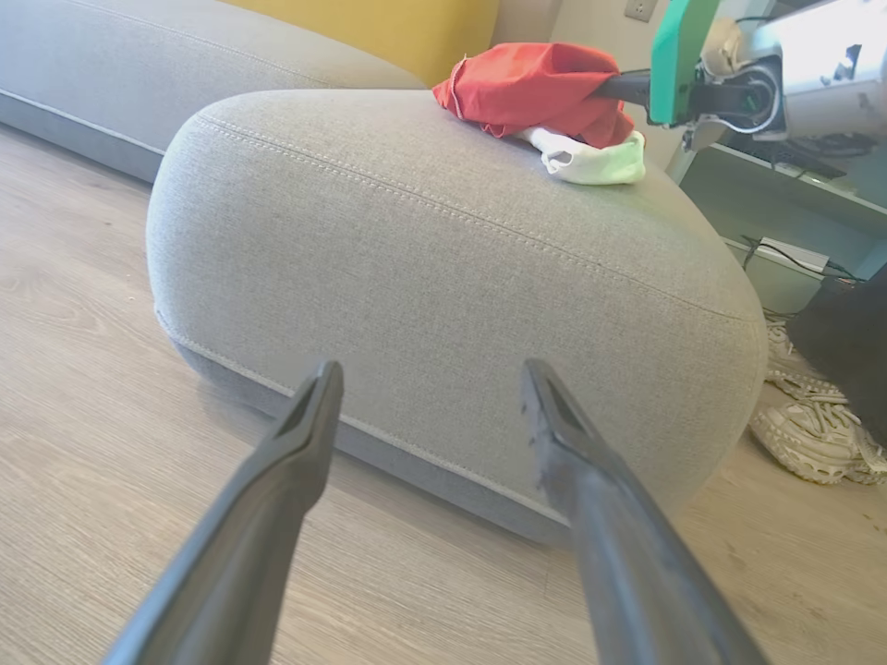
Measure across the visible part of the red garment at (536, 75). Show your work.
True size ≈ 7.8 cm
Endpoints: (531, 126), (540, 44)
Size in pixels = √((540 − 531)² + (126 − 44)²) = 82 px
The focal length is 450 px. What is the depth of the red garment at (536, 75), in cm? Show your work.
Depth = focal length × true size / size in pixels = 450 × 7.8 / 82 = 42.8 cm
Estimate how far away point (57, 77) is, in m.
0.876
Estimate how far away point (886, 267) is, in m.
0.867
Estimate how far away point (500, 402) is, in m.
0.372
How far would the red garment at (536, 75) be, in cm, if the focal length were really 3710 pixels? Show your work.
Depth = focal length × true size / size in pixels = 3710 × 7.8 / 82 = 352.9 cm
